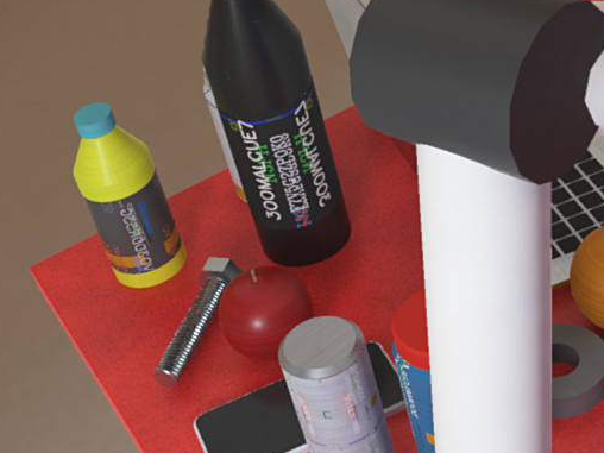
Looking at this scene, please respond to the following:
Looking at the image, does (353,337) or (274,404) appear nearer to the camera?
(353,337)

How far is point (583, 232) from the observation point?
1.004 metres

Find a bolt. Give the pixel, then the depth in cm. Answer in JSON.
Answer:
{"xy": [195, 320], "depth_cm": 101.1}

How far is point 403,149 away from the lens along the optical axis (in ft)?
3.687

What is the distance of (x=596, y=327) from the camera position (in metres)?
0.942

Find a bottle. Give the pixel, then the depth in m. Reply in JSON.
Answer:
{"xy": [126, 200], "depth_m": 1.038}

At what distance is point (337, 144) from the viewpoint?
1188 millimetres

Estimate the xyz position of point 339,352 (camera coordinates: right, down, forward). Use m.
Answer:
(0.022, 0.075, 0.788)

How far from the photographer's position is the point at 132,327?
3.469 feet

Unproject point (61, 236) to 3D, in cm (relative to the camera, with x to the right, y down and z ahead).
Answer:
(-48.9, 1.9, 269.8)

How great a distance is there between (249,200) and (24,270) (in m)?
1.670

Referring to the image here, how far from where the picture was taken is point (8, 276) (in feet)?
8.638

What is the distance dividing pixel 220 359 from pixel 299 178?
150mm

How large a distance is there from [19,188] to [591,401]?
2.152 m

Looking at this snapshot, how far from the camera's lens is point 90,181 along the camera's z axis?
1031mm

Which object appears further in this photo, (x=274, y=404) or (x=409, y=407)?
(x=274, y=404)

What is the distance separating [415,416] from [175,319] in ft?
1.002

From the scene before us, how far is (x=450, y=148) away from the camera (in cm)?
45.1

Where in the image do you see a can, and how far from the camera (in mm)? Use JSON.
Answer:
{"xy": [340, 413], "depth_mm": 800}
